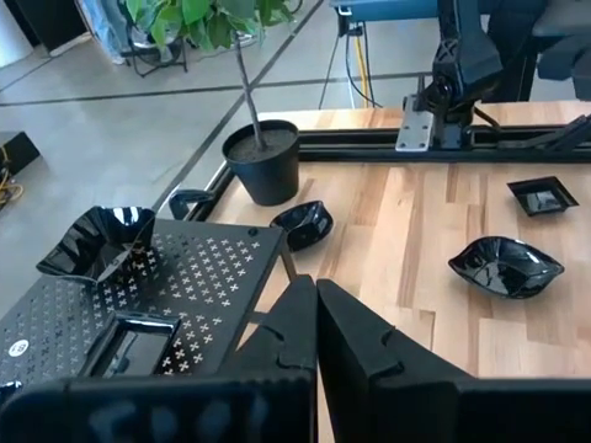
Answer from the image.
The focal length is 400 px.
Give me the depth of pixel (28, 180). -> approx. 2.74 metres
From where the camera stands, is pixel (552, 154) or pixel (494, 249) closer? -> pixel (494, 249)
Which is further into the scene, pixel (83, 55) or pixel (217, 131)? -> pixel (83, 55)
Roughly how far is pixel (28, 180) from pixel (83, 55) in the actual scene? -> approx. 2.76 metres
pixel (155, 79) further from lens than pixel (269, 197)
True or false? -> true
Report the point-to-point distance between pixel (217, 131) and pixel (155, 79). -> approx. 1.45 metres
